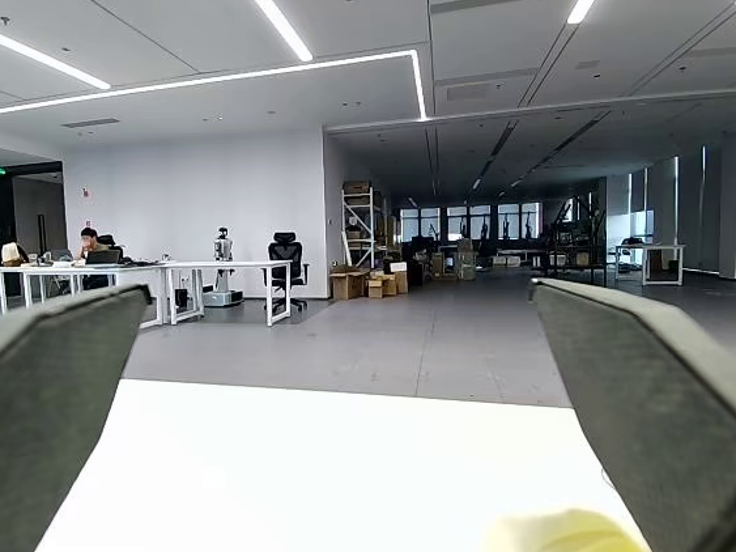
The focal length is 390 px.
Question: Which is further off, the point at [250, 454] or the point at [160, 396]?
Answer: The point at [160, 396]

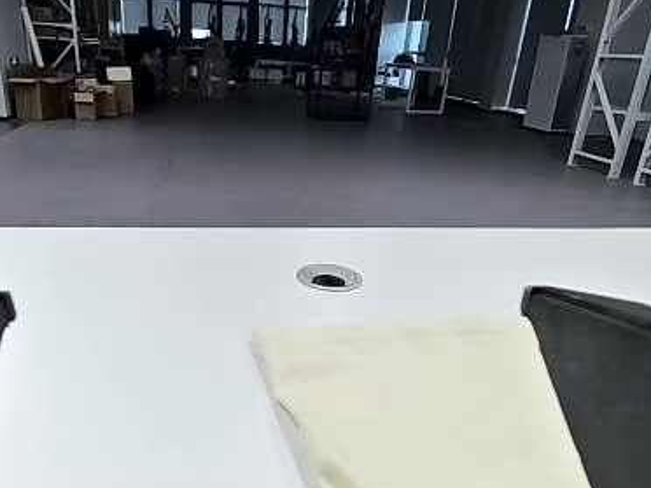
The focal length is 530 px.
Question: Which is further off, the point at [272, 326] or the point at [212, 364]?
Answer: The point at [272, 326]

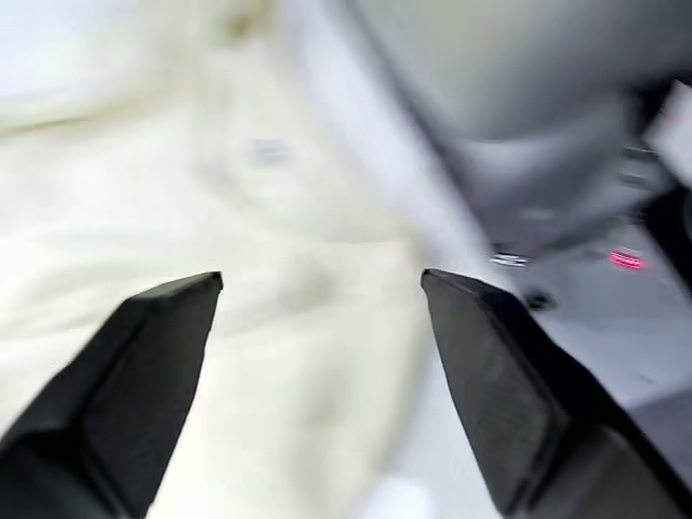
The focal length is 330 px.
Question: Which is further off, the point at [583, 439] or the point at [438, 329]?
Answer: The point at [438, 329]

